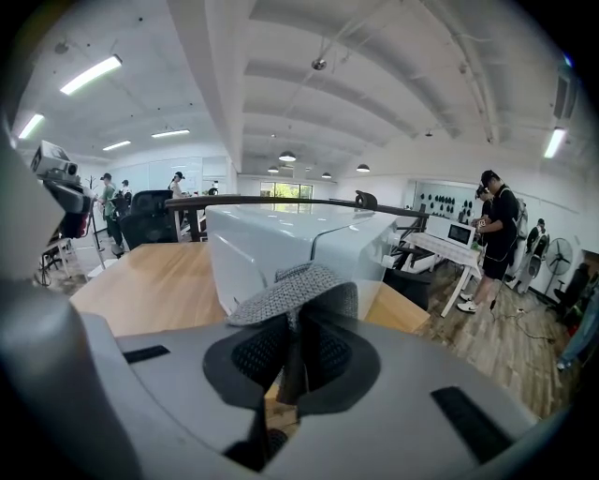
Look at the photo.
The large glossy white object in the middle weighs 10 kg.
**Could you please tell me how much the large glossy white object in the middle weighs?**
10 kg

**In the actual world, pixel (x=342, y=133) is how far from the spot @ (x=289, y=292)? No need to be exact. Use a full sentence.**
The distance from pixel (x=342, y=133) to the spot @ (x=289, y=292) is 5.9 m.

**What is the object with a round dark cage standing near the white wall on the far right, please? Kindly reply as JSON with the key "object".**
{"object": "fan"}

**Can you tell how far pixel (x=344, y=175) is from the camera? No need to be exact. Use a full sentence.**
The range from the camera to pixel (x=344, y=175) is 6.4 m.

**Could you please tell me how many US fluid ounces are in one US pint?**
There are 16 US fluid ounces in one US pint.

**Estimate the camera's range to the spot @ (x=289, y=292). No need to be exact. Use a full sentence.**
In this image, the depth of the spot @ (x=289, y=292) is roughly 0.1 m.

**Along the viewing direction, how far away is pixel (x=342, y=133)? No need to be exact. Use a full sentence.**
Along the camera's viewing axis, pixel (x=342, y=133) is 4.3 m out.

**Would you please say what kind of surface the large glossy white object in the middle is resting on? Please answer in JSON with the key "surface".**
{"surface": "light wooden tabletop"}

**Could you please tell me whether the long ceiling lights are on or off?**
The long ceiling lights are on.

